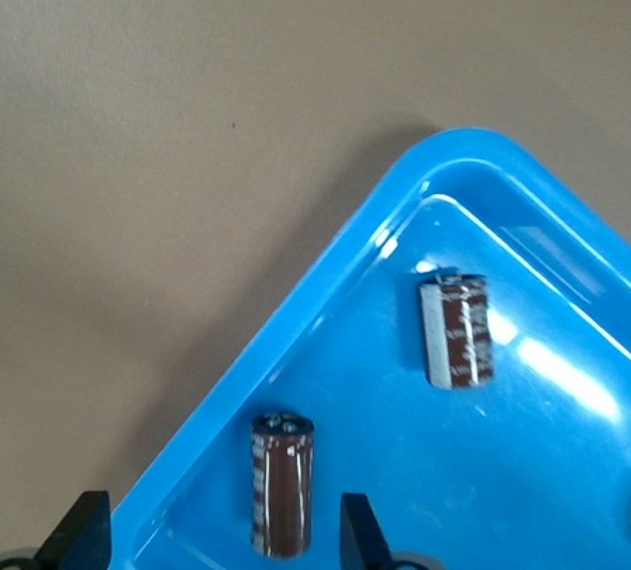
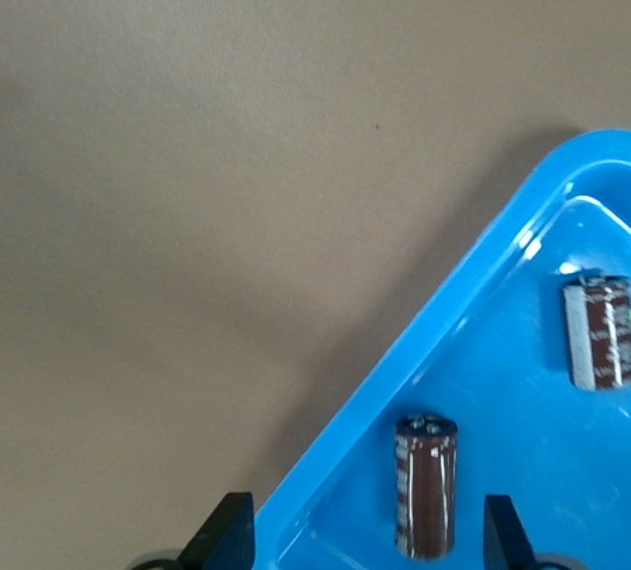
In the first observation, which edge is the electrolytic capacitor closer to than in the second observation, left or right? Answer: Left.
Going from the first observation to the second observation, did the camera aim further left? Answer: Yes.
